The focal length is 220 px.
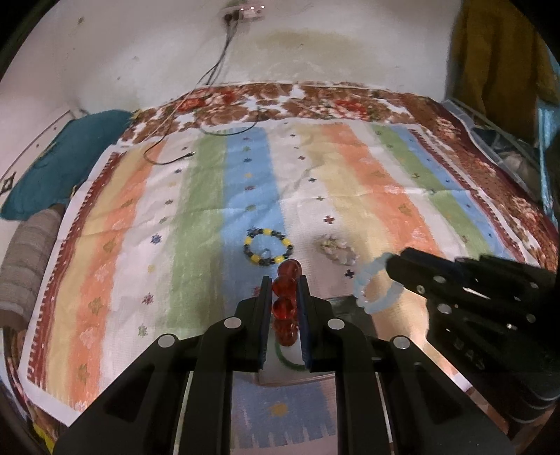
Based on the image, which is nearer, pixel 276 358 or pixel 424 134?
pixel 276 358

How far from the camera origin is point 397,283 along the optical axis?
0.139 meters

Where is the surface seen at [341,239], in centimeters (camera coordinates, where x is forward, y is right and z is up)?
(36.8, 10.1, -1.5)

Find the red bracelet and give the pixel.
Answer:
(286, 298)

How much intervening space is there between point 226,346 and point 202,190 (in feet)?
1.436

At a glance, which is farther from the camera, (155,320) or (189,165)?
(189,165)

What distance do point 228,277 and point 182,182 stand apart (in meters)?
0.287

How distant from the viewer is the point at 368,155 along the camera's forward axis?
563mm

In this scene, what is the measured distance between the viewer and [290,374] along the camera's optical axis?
22.8cm

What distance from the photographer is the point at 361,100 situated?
30.88 inches

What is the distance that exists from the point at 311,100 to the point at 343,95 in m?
0.161

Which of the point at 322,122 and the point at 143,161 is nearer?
the point at 143,161

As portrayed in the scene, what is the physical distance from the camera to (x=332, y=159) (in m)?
0.526

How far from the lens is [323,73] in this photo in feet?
2.598

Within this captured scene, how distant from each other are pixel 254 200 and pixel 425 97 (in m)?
1.129

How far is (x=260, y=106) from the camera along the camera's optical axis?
2.437 ft

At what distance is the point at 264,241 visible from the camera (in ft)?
1.207

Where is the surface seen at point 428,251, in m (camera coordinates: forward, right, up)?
(0.356, 0.287, -0.040)
